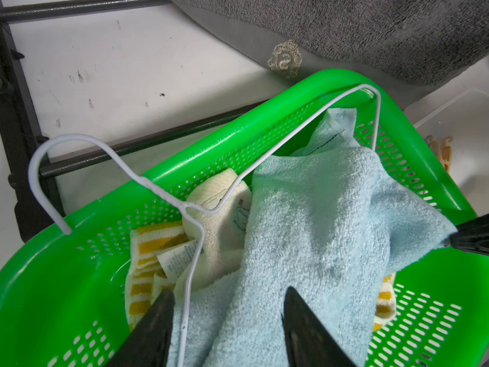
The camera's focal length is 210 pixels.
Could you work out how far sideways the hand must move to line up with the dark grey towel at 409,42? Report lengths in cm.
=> Right 19.6 cm
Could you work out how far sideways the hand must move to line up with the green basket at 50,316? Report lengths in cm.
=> Left 12.2 cm
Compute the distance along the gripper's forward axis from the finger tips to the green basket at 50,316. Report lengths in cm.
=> 2.4 cm
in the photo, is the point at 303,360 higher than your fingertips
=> No
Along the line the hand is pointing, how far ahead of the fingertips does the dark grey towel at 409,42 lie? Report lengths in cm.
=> 19.7 cm
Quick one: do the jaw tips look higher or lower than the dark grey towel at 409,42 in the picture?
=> Lower
